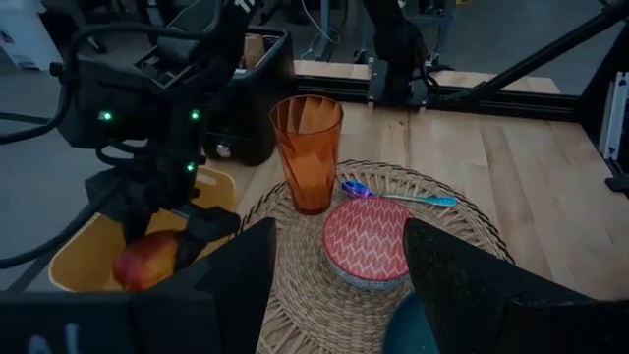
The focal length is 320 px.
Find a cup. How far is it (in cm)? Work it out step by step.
Location: (307, 116)
Opposite edges: (306, 95), (306, 213)
Apparent size = 213 − 95 = 118 px
Real size ≈ 16.9 cm
Distance from the camera = focal length × real size ÷ apparent size = 320 × 16.9 ÷ 118 = 45.8 cm
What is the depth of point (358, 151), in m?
0.59
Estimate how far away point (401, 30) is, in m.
0.57
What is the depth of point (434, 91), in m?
0.69
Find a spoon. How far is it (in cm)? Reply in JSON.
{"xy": [352, 187], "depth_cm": 49.3}
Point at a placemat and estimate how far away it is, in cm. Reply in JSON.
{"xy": [326, 318], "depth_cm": 37.2}
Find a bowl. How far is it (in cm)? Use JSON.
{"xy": [364, 226], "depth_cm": 39.6}
